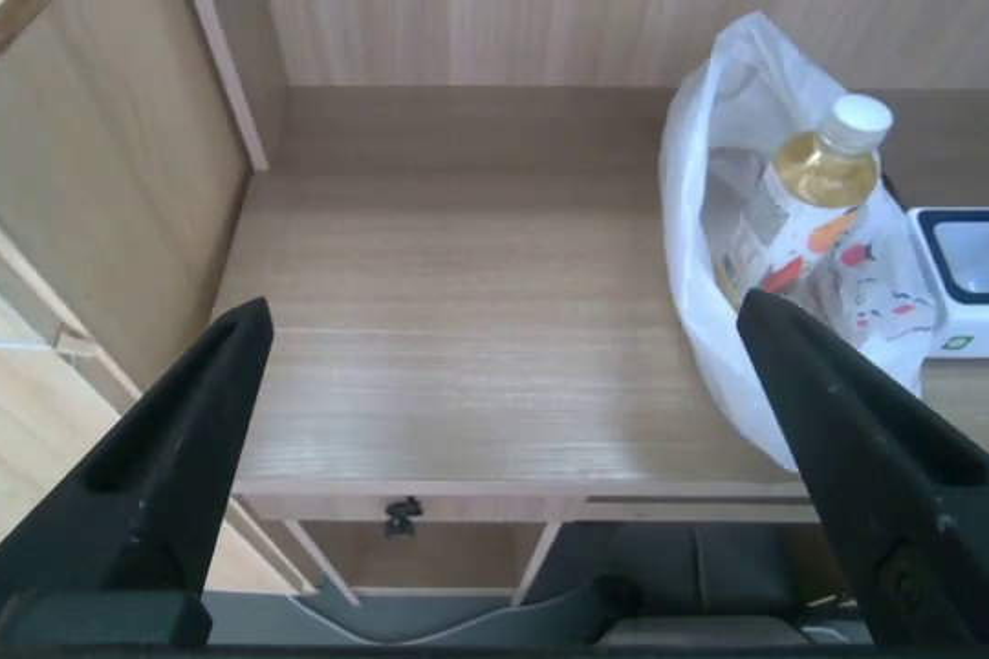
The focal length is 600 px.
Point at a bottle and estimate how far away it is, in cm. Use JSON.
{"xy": [815, 185], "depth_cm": 40.8}
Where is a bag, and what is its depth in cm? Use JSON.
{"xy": [753, 97], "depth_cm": 52.3}
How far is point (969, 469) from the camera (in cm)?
8.2
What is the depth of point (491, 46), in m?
0.645
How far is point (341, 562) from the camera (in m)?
0.848
